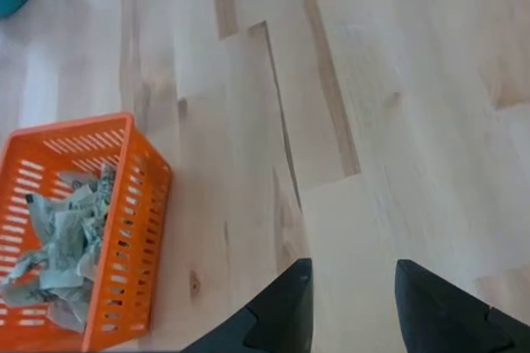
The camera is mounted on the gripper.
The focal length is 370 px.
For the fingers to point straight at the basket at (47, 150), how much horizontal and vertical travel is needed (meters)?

0.215 metres to the left and 0.004 metres up.

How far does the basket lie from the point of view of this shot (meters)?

Maybe 0.276 metres.

